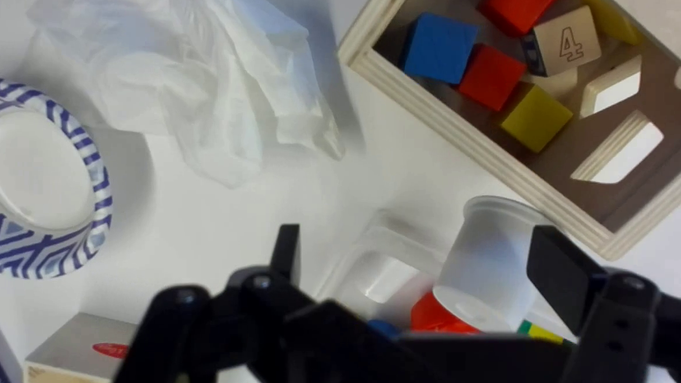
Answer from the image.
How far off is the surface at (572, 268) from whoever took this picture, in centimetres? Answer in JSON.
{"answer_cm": 13.1}
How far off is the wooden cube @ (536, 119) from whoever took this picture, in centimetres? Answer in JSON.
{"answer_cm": 27.7}
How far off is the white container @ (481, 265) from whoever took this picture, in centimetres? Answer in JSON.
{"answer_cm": 19.0}
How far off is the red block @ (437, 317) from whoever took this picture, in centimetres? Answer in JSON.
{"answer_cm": 30.9}
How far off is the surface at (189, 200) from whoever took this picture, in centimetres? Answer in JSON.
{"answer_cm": 33.7}
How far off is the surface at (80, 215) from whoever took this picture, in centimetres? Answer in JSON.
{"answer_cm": 34.2}
